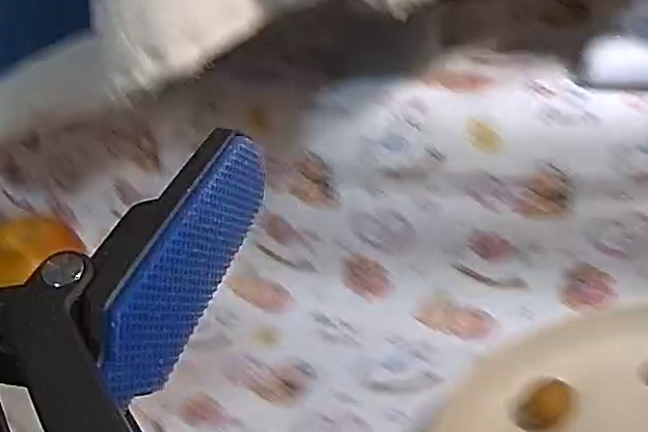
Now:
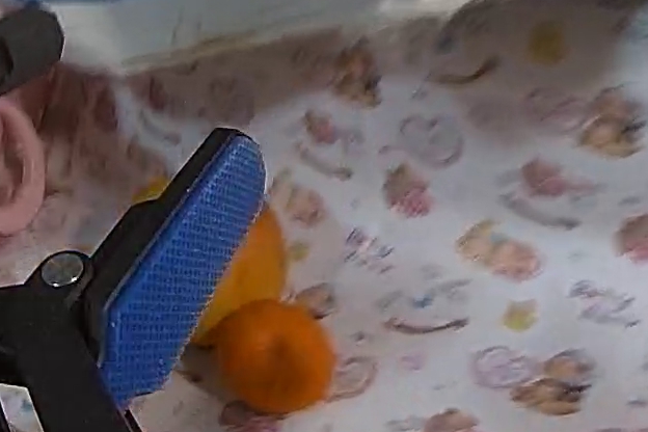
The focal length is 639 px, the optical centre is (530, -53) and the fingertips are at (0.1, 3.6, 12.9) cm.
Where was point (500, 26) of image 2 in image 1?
[229, 108]
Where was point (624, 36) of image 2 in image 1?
[310, 111]
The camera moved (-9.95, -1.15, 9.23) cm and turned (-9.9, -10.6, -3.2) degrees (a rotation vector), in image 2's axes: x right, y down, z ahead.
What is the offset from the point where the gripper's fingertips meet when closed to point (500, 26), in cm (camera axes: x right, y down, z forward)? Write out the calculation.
Same point in image 1: (229, 108)
Lens distortion: too large to triangulate
Estimated depth ≈ 28.0 cm
Right of the camera = (x − centre x) × depth ÷ focal length = (500 − 530) × 28.0 ÷ 639 = -1.3 cm
Down from the camera = (y − centre y) × depth ÷ focal length = (26 − (-53)) × 28.0 ÷ 639 = 3.5 cm
From the fingertips = (right, down, depth) − fingertips = (-1.3, 3.5, 28.0) − (0.1, 3.6, 12.9) = (-1.4, -0.1, 15.1) cm
Between the fingers? no
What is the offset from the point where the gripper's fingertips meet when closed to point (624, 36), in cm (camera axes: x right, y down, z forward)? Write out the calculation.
Same point in image 1: (310, 111)
Lens distortion: too large to triangulate
Estimated depth ≈ 26.1 cm
Right of the camera = (x − centre x) × depth ÷ focal length = (624 − 530) × 26.1 ÷ 639 = 3.8 cm
Down from the camera = (y − centre y) × depth ÷ focal length = (36 − (-53)) × 26.1 ÷ 639 = 3.6 cm
From the fingertips = (right, down, depth) − fingertips = (3.8, 3.6, 26.1) − (0.1, 3.6, 12.9) = (3.7, 0.0, 13.2) cm
Between the fingers? no
